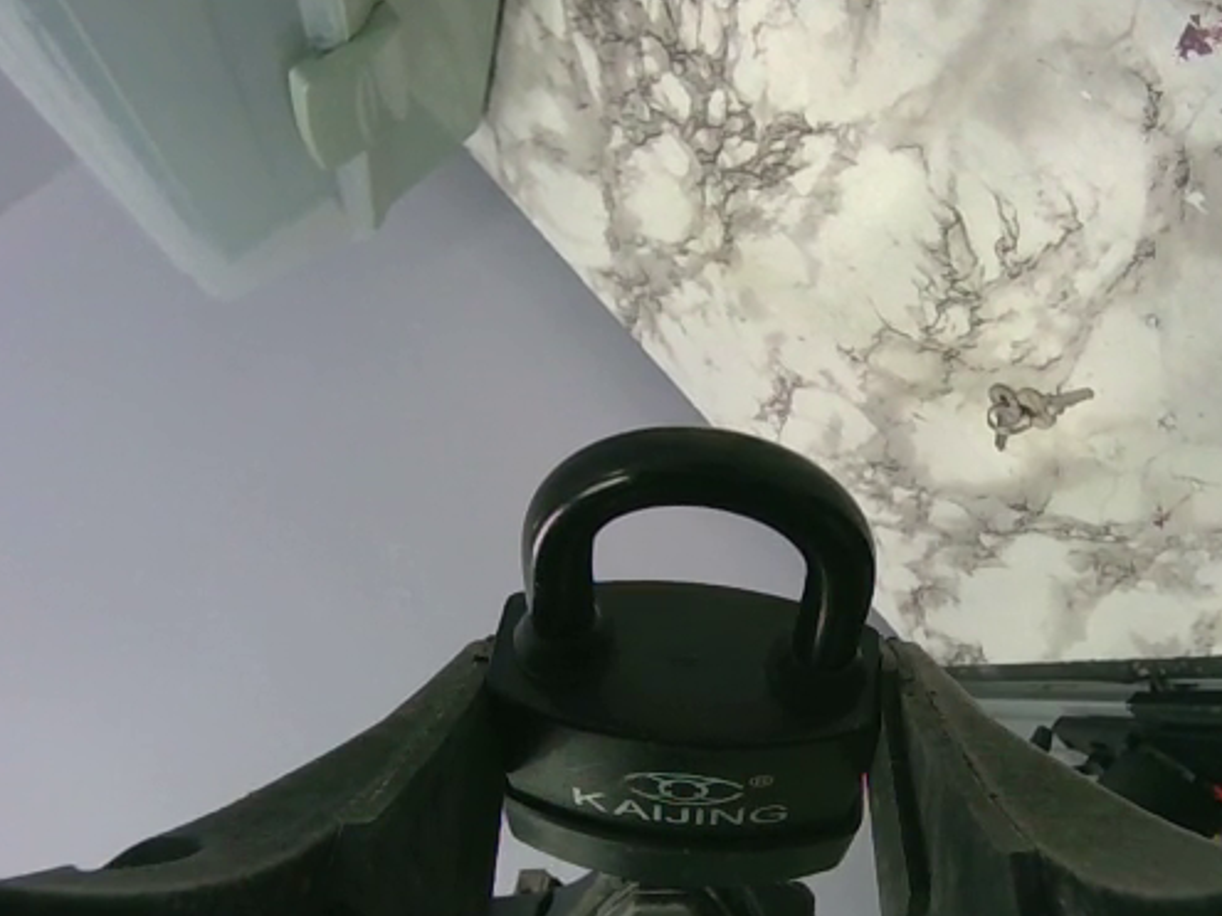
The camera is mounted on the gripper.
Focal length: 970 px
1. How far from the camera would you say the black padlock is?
Somewhere near 0.123 metres.
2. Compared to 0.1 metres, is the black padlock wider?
No.
